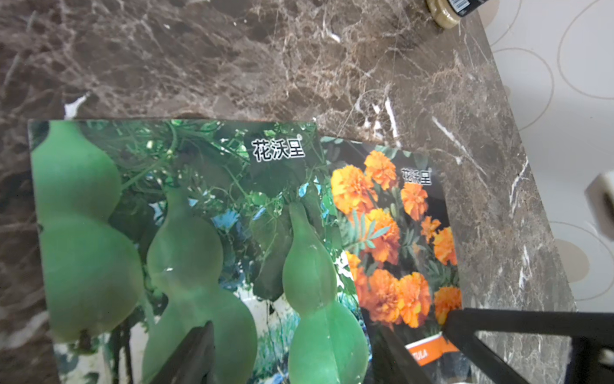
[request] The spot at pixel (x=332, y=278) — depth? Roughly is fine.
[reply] 14 cm
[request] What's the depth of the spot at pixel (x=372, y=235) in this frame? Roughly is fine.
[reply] 16 cm
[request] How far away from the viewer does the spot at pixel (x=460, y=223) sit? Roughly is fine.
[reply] 23 cm
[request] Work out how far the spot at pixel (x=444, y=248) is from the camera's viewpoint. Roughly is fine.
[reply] 20 cm
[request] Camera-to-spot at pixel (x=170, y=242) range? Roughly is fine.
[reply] 10 cm
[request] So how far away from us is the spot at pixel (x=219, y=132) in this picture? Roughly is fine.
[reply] 12 cm
